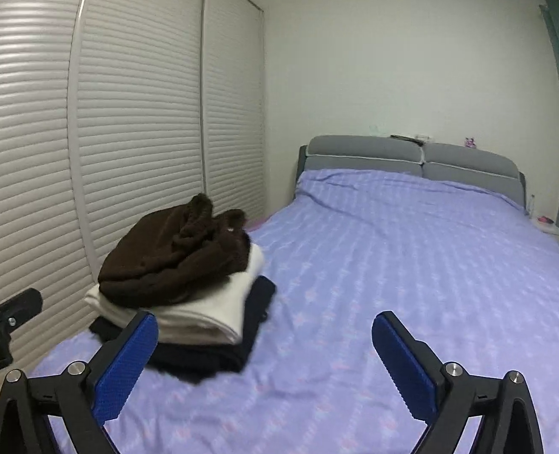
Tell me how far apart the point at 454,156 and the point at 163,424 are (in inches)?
79.30

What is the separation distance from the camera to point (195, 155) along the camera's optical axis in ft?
4.78

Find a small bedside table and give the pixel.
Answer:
[549,227]

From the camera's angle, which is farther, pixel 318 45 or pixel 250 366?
pixel 318 45

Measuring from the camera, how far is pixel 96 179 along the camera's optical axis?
90.2 centimetres

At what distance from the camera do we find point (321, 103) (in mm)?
1961

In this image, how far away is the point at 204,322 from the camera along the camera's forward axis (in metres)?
0.30

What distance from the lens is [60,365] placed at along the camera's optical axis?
26.8 centimetres

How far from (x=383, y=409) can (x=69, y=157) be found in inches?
46.83

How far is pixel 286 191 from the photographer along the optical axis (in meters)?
2.26

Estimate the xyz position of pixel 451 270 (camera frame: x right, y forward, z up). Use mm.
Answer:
(444, 569, -107)

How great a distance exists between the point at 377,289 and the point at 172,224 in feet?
1.41

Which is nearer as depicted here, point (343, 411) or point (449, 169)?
point (343, 411)

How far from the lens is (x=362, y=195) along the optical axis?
128.6 centimetres

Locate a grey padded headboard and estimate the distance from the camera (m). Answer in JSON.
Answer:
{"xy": [409, 154], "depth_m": 1.624}

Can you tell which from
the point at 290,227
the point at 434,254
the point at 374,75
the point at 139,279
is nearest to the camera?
the point at 139,279

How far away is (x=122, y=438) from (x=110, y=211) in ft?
3.38

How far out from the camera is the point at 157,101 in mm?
1132

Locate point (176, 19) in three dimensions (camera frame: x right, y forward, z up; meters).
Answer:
(-0.561, 1.088, 1.215)
